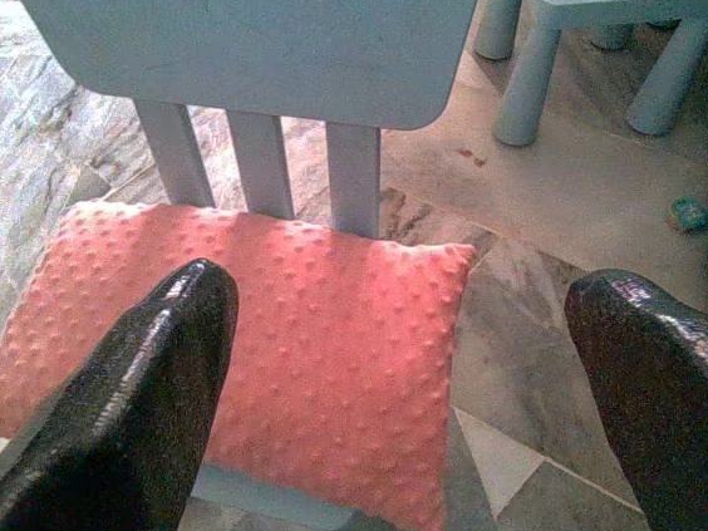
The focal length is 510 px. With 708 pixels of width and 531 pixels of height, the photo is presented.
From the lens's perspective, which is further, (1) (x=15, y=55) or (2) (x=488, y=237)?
(1) (x=15, y=55)

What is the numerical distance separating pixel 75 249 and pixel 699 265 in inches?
35.18

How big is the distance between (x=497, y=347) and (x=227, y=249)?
50.3 cm

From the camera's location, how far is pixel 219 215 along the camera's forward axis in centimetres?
48.6

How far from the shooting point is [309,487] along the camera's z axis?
39.4 cm

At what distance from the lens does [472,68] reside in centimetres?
105.2

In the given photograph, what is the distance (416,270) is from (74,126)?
37.14 inches

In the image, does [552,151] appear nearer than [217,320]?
No

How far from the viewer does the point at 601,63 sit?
102.3cm

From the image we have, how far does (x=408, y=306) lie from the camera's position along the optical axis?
419 millimetres

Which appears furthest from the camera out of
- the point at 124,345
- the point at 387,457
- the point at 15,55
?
the point at 15,55

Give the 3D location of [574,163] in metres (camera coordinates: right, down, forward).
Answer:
(0.405, -0.187, 0.922)

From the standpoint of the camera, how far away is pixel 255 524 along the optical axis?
0.708 metres

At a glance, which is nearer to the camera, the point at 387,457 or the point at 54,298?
the point at 387,457

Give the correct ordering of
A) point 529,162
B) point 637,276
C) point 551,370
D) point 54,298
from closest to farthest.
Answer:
1. point 637,276
2. point 54,298
3. point 551,370
4. point 529,162

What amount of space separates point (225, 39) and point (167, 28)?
4.5 cm

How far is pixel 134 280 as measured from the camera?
45.1 cm

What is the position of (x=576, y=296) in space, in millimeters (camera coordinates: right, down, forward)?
(44, 6, 99)

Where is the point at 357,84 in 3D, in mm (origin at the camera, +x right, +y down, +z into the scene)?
(2, -133, 371)

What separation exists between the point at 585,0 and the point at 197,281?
0.849 meters

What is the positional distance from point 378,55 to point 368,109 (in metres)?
0.047

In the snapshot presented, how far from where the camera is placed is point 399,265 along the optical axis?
0.441m

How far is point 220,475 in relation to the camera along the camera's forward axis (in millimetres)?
452
